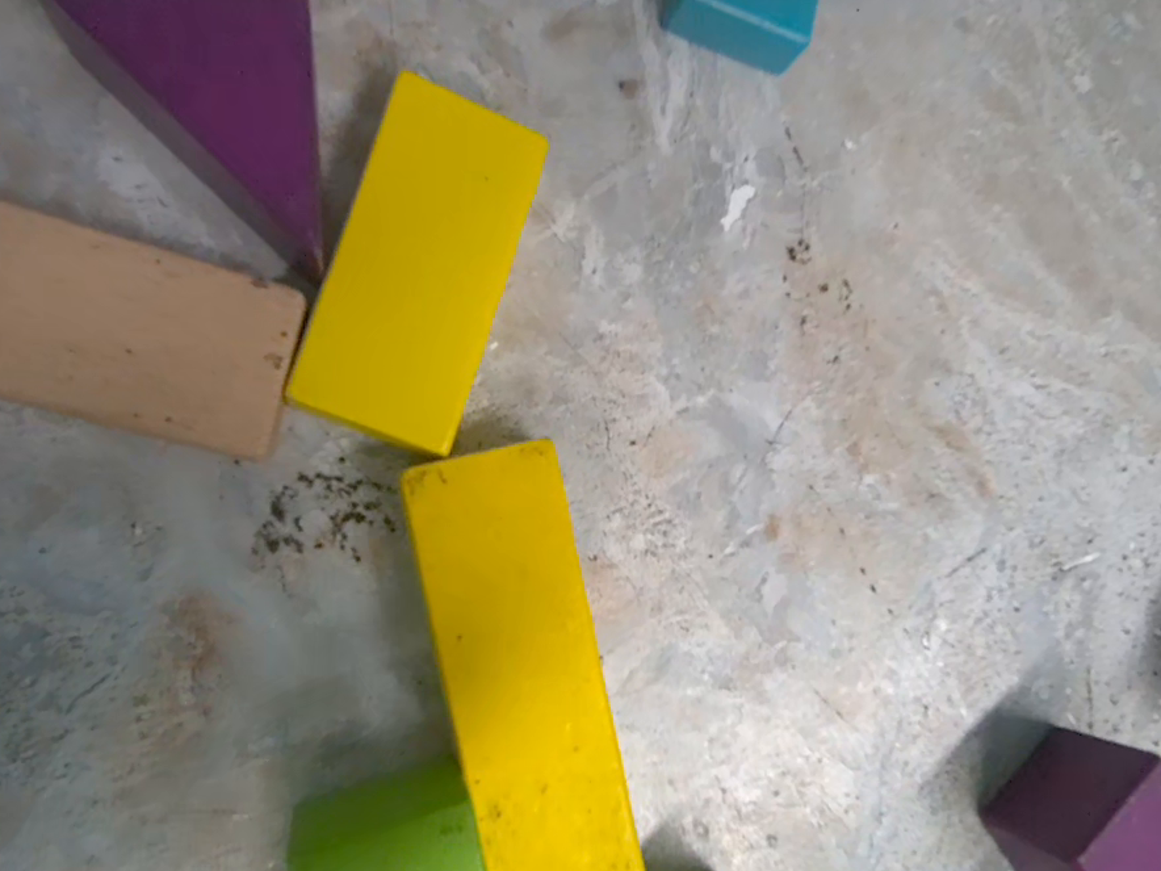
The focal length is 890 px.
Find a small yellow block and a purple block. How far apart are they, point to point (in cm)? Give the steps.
Small yellow block: pixel (487, 506), depth ≈ 16.2 cm
Purple block: pixel (1109, 845), depth ≈ 17.8 cm
Gap across the image ≈ 13.9 cm
Depth gap = 17.8 - 16.2 = 1.6 cm
Straight-line distance = √(gap across the image² + depth gap²) = √(13.9² + 1.6²) = 14.0 cm
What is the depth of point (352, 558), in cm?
16.9
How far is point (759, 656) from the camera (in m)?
0.19
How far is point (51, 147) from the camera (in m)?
0.16
